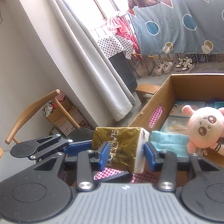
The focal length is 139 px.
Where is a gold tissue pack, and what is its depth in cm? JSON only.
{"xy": [119, 147], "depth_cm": 14.1}
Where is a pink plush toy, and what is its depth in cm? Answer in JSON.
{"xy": [206, 128], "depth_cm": 26.2}
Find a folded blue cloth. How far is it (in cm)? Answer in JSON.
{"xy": [168, 141], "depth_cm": 34.7}
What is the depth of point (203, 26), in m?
1.220
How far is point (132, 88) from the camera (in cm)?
176.8
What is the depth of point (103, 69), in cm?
125.2
